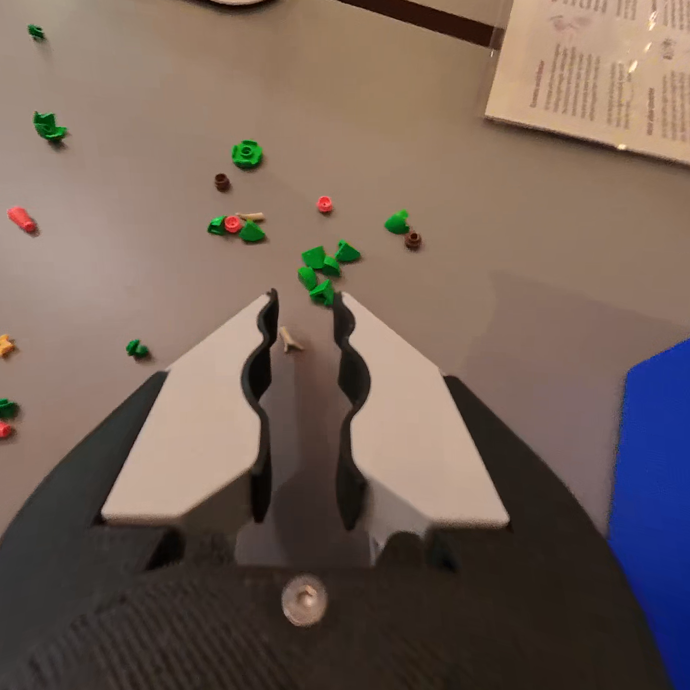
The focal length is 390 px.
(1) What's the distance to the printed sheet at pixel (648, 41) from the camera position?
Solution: 24.2 centimetres
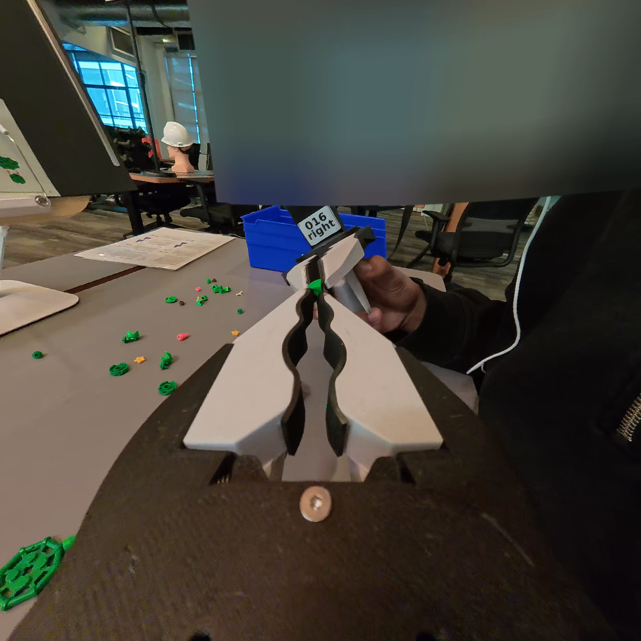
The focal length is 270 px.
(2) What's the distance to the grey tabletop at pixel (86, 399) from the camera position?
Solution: 24.8 centimetres
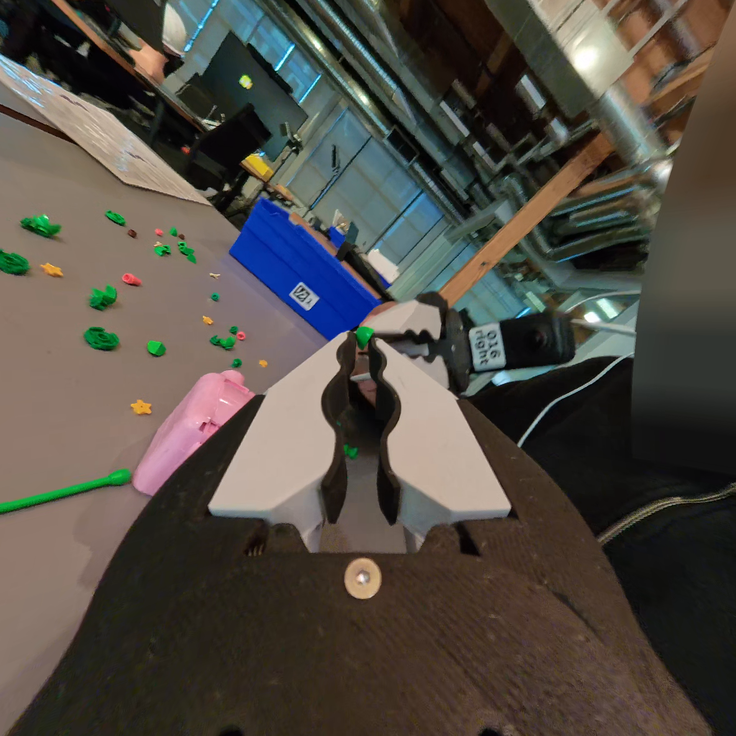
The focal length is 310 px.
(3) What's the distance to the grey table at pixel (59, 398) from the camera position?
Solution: 14.6 centimetres
